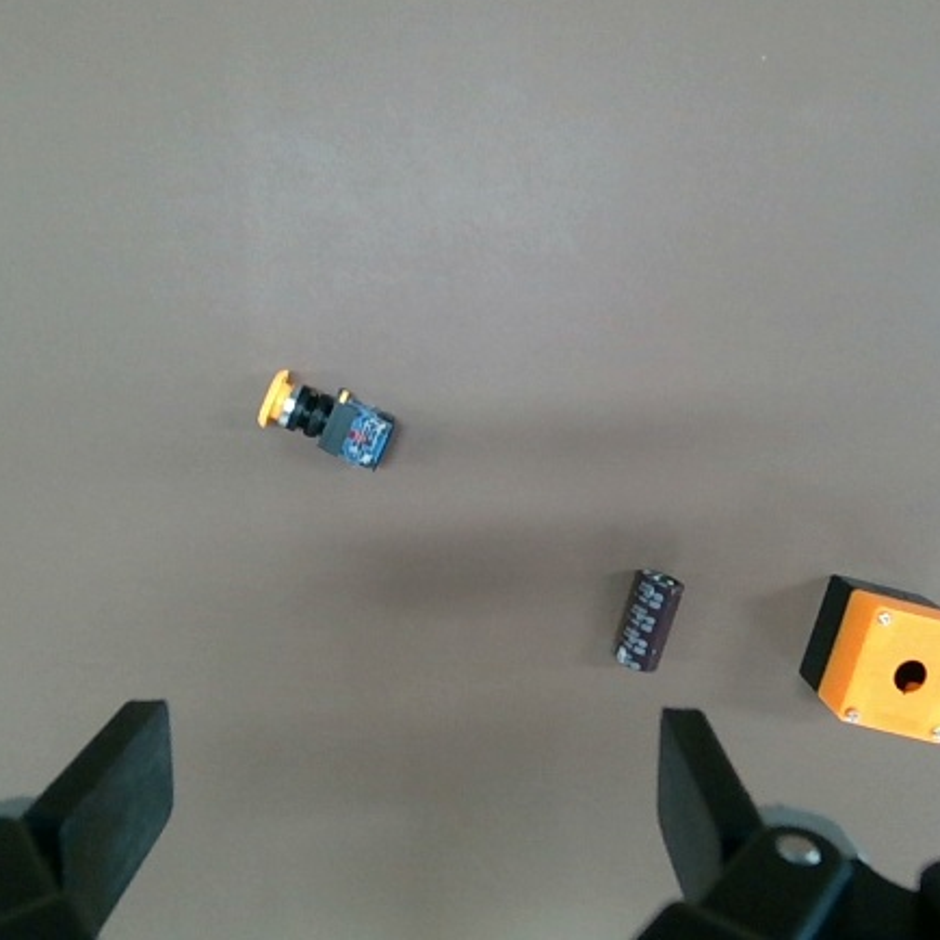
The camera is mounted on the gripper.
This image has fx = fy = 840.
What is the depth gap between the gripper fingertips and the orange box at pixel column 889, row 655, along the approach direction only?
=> 33.3cm
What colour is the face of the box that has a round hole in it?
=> The face of the box is orange.
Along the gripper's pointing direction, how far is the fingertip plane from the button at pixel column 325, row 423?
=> 36.0cm
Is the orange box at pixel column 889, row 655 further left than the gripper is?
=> no
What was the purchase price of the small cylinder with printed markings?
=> The purchase price of the cylinder cannot be determined from the photograph.
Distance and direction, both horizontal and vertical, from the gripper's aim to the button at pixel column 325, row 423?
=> left by 7.9cm, up by 1.8cm
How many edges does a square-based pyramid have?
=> Eight edges.
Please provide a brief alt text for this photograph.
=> A push button, a dark cylindrical component and a box with a round hole lie on a plain surface in front of a gripper.
